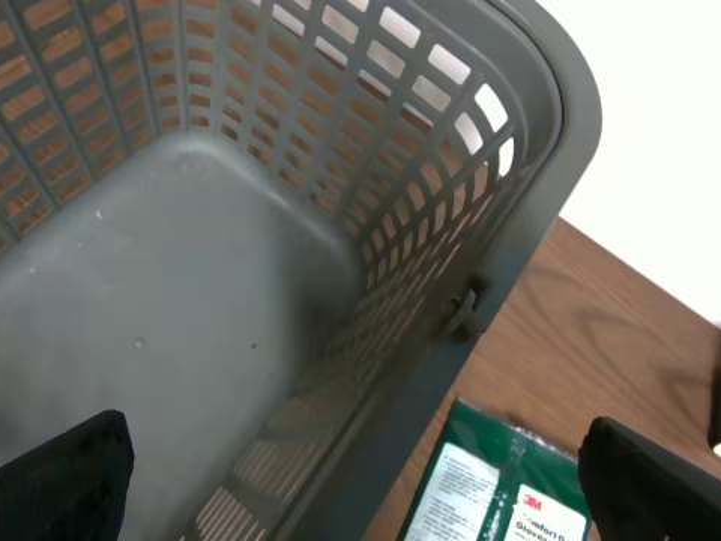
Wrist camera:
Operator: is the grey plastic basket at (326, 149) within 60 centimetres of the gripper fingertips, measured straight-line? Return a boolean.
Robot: True
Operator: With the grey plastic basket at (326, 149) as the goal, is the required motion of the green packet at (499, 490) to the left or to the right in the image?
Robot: Left.
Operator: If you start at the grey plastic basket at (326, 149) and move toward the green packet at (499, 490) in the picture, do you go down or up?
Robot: Down.
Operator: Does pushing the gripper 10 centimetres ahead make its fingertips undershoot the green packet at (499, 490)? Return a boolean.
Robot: True
